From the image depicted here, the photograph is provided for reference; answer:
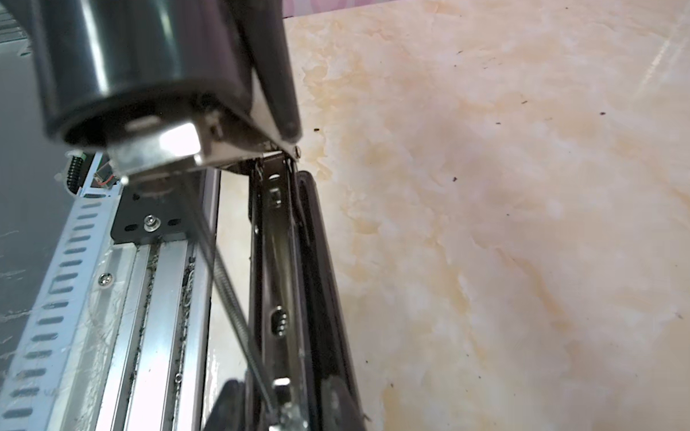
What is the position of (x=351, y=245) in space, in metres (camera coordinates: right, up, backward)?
(0.002, -0.019, -0.288)

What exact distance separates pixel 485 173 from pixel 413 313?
5.16 inches

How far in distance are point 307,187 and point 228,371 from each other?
14.2 cm

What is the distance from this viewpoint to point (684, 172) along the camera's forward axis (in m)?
0.327

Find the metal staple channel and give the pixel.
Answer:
[278, 264]

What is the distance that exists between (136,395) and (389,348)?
156 mm

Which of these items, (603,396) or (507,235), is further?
(507,235)

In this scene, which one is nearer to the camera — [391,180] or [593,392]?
[593,392]

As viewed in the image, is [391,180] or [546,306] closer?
[546,306]

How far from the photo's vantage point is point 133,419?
0.219 metres

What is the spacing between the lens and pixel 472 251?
28.6cm

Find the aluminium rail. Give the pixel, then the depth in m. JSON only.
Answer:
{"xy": [120, 344], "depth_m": 0.242}

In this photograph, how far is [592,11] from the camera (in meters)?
0.472

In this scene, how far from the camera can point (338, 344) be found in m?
0.117

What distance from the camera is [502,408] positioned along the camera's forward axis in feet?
0.753

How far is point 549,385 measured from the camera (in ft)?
0.778

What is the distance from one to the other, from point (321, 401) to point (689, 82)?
45.0 centimetres

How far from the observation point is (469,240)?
0.955ft

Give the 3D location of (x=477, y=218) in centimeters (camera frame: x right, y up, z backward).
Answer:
(9.2, -0.1, -30.2)
